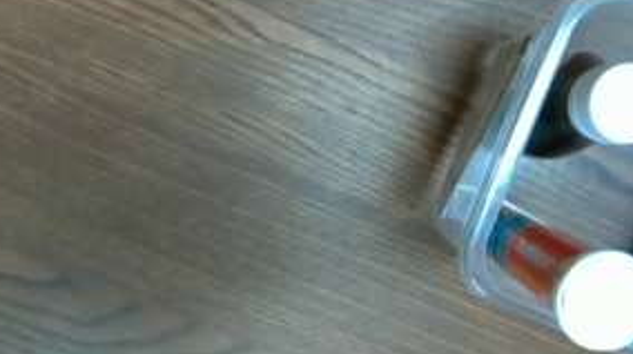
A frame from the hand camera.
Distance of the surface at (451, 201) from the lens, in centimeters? 32.6
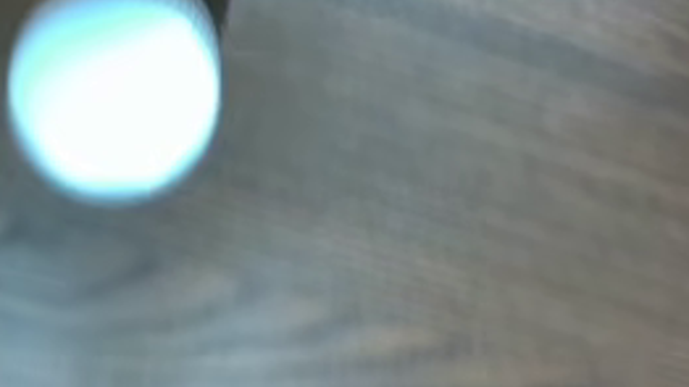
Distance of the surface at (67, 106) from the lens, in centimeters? 11.0
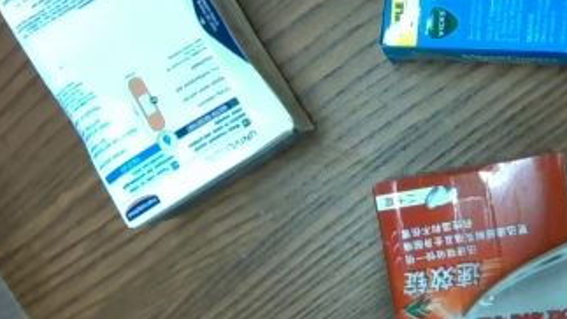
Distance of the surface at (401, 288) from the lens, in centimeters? 20.9
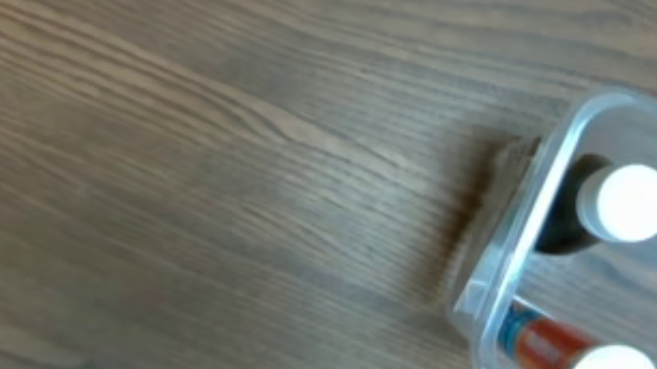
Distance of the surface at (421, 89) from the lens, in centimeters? 37.9
